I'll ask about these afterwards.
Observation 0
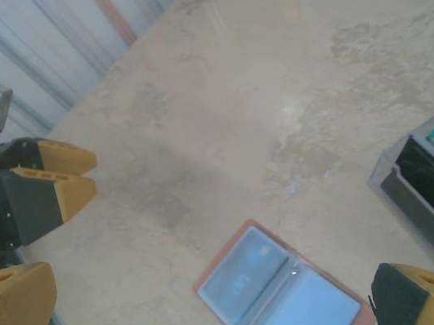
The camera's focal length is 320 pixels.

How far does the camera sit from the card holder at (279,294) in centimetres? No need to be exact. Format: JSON {"value_cm": 32}
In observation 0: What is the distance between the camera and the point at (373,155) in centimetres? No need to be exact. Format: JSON {"value_cm": 37}
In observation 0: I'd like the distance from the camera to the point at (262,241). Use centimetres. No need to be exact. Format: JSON {"value_cm": 35}
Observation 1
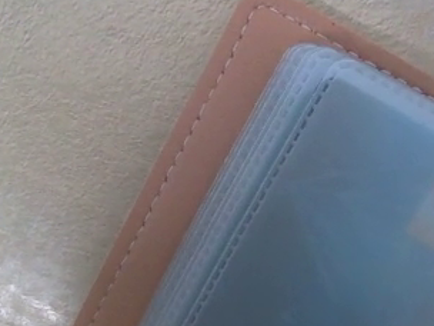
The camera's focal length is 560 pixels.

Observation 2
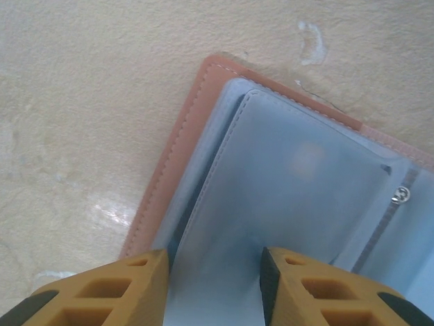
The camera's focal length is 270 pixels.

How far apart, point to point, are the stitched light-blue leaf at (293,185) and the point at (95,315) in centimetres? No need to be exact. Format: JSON {"value_cm": 6}
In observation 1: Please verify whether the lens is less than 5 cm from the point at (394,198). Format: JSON {"value": false}
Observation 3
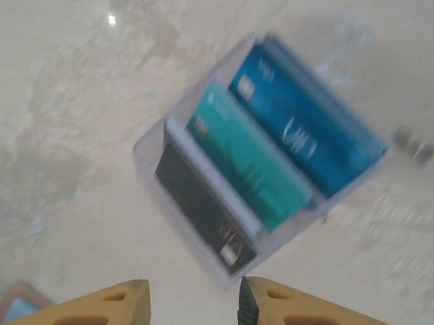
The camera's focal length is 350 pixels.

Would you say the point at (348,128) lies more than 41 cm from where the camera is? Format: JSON {"value": false}
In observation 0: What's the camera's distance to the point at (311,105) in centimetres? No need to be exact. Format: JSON {"value_cm": 44}
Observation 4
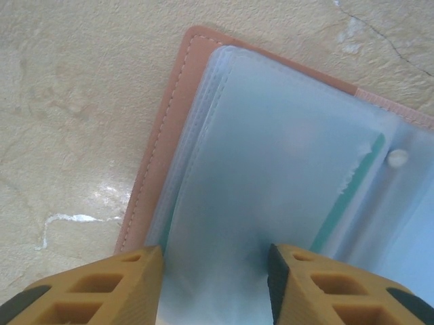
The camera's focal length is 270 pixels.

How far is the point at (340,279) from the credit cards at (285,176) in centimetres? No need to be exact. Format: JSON {"value_cm": 3}
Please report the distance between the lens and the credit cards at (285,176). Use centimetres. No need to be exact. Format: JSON {"value_cm": 8}
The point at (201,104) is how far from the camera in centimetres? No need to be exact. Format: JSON {"value_cm": 8}
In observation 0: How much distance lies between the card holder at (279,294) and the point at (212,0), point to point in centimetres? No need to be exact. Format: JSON {"value_cm": 63}
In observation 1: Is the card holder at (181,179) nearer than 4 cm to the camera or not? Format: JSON {"value": false}
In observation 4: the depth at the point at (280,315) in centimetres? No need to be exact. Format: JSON {"value_cm": 8}
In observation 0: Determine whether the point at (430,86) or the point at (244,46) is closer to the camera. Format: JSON {"value": "point at (430,86)"}
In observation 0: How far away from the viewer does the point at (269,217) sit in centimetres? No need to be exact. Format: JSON {"value_cm": 38}
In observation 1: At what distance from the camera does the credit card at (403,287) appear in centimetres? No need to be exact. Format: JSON {"value_cm": 9}
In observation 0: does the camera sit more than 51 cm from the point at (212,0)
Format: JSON {"value": true}
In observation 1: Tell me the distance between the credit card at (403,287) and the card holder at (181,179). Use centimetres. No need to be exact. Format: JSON {"value_cm": 4}
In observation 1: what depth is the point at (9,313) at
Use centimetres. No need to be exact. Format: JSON {"value_cm": 11}
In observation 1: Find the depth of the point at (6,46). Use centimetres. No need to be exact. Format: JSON {"value_cm": 10}
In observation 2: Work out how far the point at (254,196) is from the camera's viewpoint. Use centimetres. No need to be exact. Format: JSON {"value_cm": 9}
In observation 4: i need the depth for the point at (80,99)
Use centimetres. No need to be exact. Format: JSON {"value_cm": 10}
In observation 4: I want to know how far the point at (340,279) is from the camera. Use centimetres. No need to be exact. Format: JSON {"value_cm": 7}
